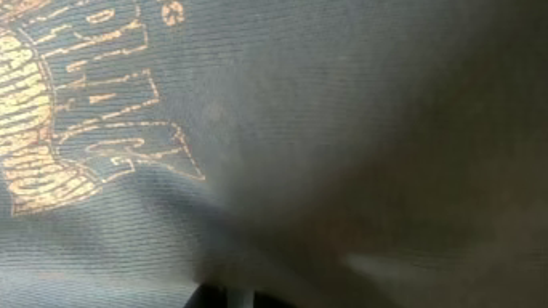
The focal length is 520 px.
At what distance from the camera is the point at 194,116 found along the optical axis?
8.2 centimetres

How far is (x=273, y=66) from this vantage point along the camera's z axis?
0.248 feet

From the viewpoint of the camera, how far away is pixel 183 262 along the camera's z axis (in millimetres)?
92

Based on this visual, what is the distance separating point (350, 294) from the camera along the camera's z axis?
9.1 cm

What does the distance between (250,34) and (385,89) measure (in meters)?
0.021

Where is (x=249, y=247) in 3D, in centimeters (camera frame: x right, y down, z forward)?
(-0.5, 1.6, 9.1)

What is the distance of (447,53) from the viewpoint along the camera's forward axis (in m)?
0.070

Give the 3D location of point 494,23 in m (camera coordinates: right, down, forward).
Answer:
(0.028, -0.017, 0.067)

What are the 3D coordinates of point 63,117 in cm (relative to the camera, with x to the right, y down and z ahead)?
(-3.7, -0.6, 8.9)

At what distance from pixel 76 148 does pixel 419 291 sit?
63 millimetres

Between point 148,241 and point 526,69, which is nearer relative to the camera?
point 526,69

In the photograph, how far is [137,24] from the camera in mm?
78

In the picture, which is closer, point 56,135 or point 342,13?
point 342,13

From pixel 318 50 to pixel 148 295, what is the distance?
2.23 inches

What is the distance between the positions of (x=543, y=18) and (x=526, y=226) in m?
0.030

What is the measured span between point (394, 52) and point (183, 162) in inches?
1.52

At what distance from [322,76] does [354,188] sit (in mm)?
19

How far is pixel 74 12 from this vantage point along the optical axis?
80 millimetres

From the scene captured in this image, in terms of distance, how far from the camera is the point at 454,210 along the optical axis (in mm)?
79

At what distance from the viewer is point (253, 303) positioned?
8.7 cm
